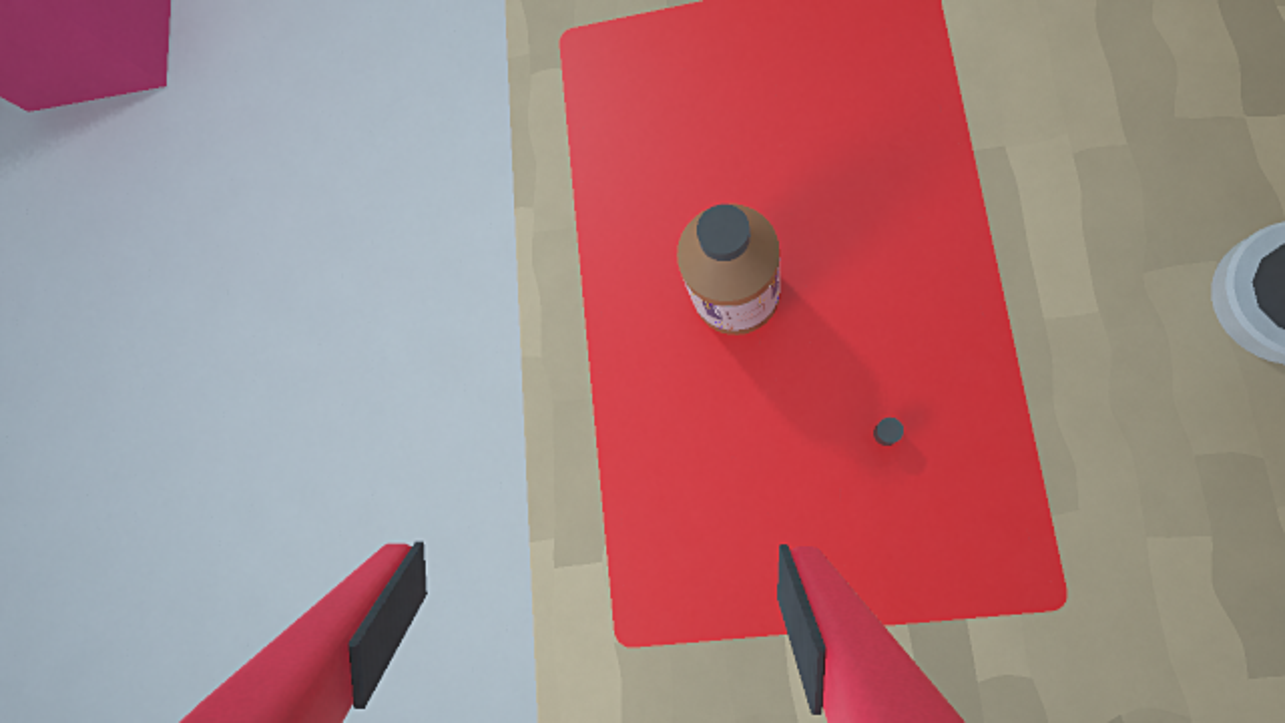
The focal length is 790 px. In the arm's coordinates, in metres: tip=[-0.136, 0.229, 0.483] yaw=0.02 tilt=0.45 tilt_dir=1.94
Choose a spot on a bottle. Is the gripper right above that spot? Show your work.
Bottle: at (731, 268)
Going straight down, the gripper lands at: (731, 534)
Gap right in the picture: about 0.009 m
Gap up in the picture: about 0.154 m
Picture right, in the arm's axes = (cos(yaw), sin(yaw)) = (cos(0.02), sin(0.02)) = (1.000, 0.020)
Picture up, in the arm's axes = (-sin(yaw), cos(yaw)) = (-0.020, 1.000)
Move = gap right * picture right + gap up * picture up = 0.009 * (1.000, 0.020) + 0.154 * (-0.020, 1.000) = (0.006, 0.154) m
Target = tip + move = (-0.136, 0.229) + (0.006, 0.154) = (-0.130, 0.383) m
Distance to move = sqrt(0.006^2 + 0.154^2) = 0.154 m
Lined up (within 0.02 m)? 0.154 >= 0.02, so no
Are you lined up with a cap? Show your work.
Cap: at (888, 430)
Going straight down, the gripper lands at: (731, 534)
Gap right in the picture: about 0.104 m
Gap up in the picture: about 0.068 m
Picture right, in the arm's axes = (cos(yaw), sin(yaw)) = (cos(0.02), sin(0.02)) = (1.000, 0.020)
Picture up, in the arm's axes = (-sin(yaw), cos(yaw)) = (-0.020, 1.000)
Move = gap right * picture right + gap up * picture up = 0.104 * (1.000, 0.020) + 0.068 * (-0.020, 1.000) = (0.103, 0.070) m
Target = tip + move = (-0.136, 0.229) + (0.103, 0.070) = (-0.033, 0.299) m
Distance to move = sqrt(0.103^2 + 0.070^2) = 0.125 m
Lined up (within 0.02 m)? 0.125 >= 0.02, so no
